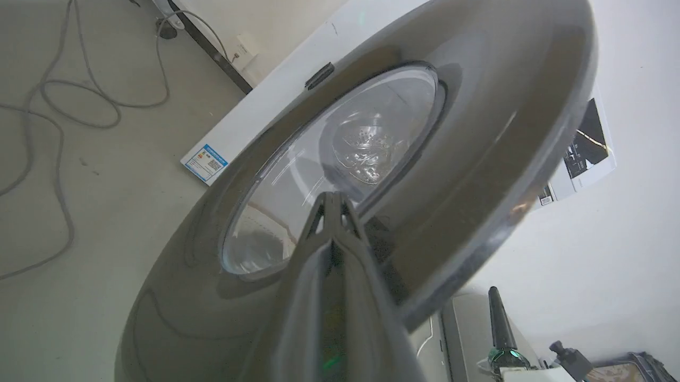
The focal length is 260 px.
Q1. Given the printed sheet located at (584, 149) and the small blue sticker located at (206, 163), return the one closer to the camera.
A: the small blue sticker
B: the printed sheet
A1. B

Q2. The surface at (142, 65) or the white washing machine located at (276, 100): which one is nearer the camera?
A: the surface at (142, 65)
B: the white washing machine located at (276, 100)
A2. B

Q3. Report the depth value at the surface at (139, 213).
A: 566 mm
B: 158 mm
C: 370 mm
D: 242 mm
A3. A

